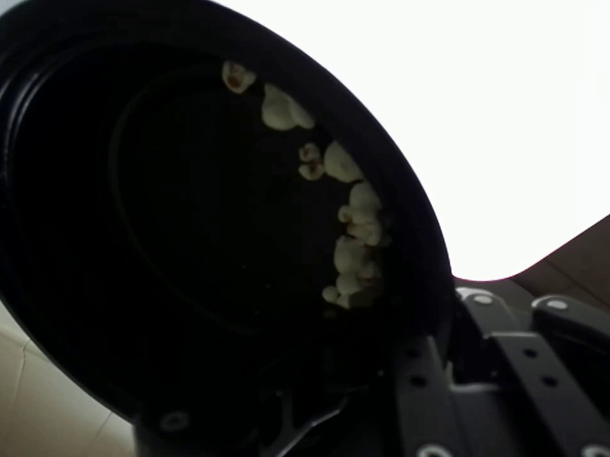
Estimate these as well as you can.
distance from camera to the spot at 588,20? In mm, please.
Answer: 392 mm.
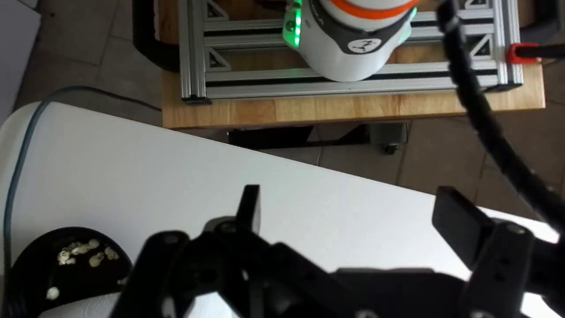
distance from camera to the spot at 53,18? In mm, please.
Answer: 1273 mm.
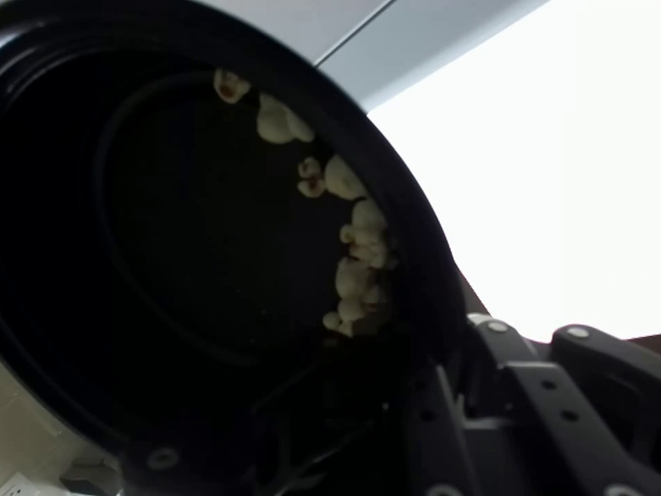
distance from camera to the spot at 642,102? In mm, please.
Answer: 453 mm.
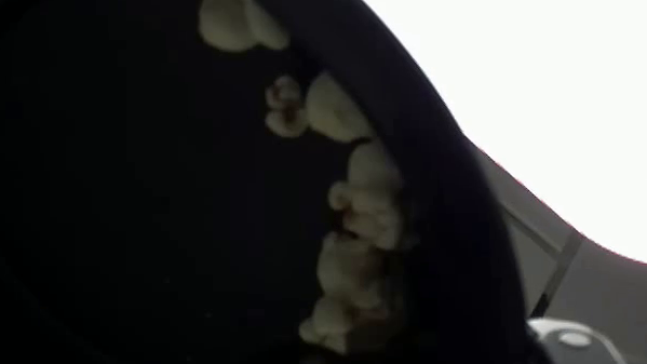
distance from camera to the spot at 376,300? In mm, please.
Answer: 148 mm.
